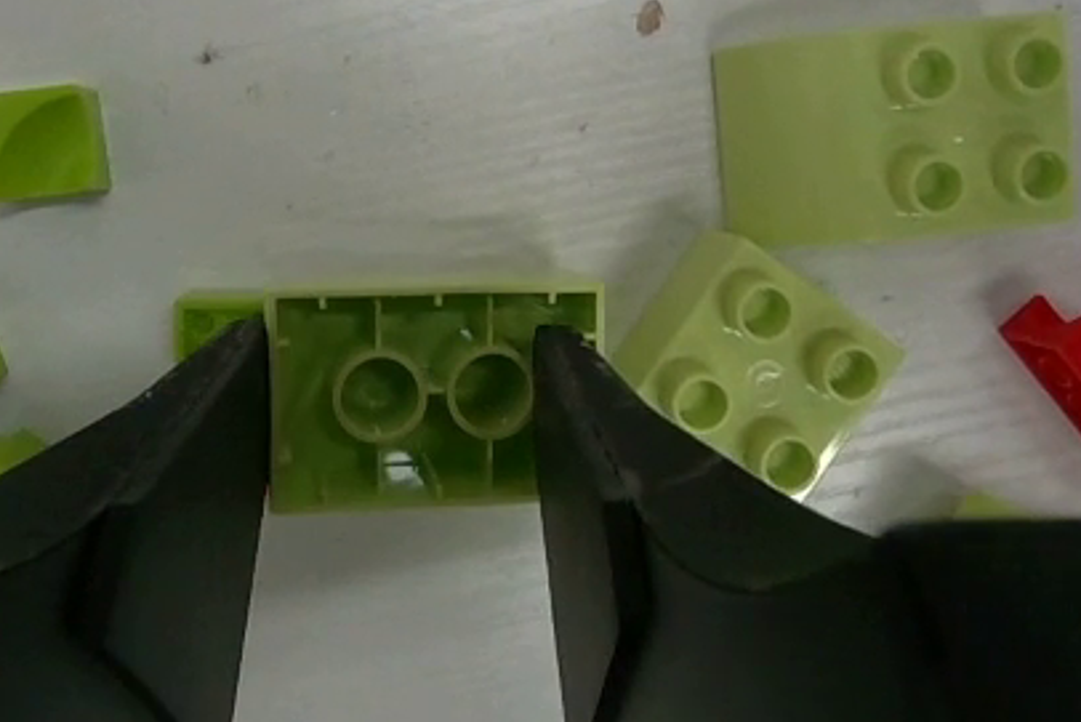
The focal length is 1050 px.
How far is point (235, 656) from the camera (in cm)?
12.4
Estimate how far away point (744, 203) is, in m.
0.167
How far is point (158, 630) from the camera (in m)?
0.092
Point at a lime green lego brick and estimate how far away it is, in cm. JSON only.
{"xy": [38, 139], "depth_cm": 15.3}
